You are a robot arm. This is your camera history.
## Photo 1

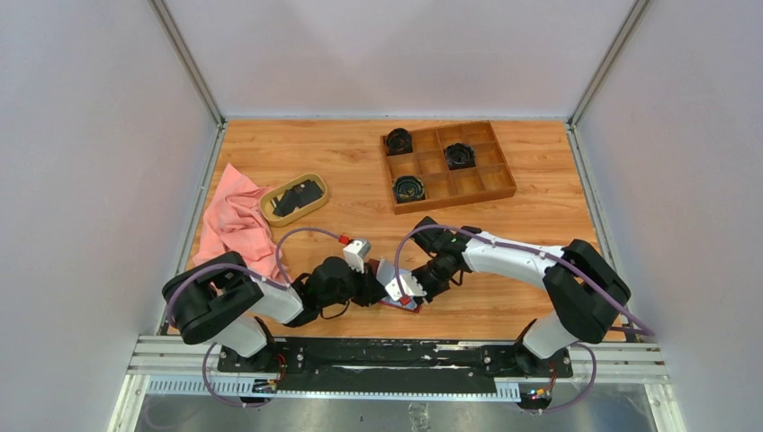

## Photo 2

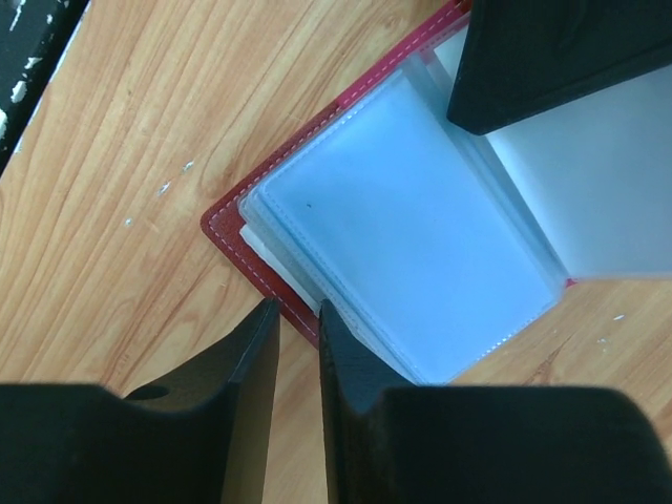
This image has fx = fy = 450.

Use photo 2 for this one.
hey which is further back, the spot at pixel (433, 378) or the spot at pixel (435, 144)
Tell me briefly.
the spot at pixel (433, 378)
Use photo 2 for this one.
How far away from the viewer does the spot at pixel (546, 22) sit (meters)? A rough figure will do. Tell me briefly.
Looks like 0.10 meters.
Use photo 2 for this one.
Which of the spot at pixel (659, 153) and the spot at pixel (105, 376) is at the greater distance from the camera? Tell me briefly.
The farther one is the spot at pixel (105, 376).
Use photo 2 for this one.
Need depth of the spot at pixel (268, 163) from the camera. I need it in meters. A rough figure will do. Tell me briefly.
Somewhere near 0.14 meters.
